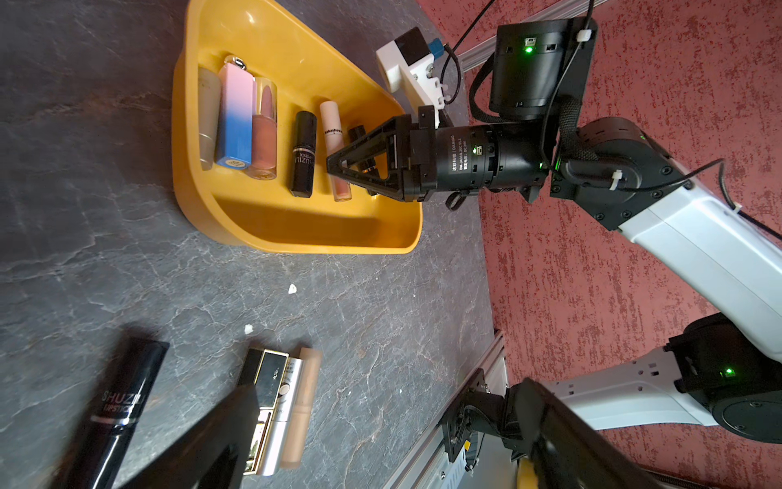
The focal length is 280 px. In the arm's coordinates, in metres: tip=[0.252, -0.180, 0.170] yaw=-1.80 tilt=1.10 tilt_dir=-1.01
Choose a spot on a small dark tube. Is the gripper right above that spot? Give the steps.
Small dark tube: pixel (112, 423)
Going straight down, the gripper lands at: (194, 354)
Error right in the picture ≈ -0.039 m
Error up in the picture ≈ -0.028 m
Picture right, in the arm's axes = (cos(yaw), sin(yaw)) = (cos(-1.80), sin(-1.80)) = (-0.227, -0.974)
Picture up, in the arm's axes = (-sin(yaw), cos(yaw)) = (0.974, -0.227)
Move = error right · picture right + error up · picture up = -0.039 · (-0.227, -0.974) + (-0.028) · (0.974, -0.227) = (-0.018, 0.044) m
Goal = tip + move = (0.252, -0.180) + (-0.018, 0.044) = (0.234, -0.136) m
Distance to move = √((-0.018)² + 0.044²) = 0.048 m
Lined up (within 0.02 m)? 0.048 ≥ 0.02, so no
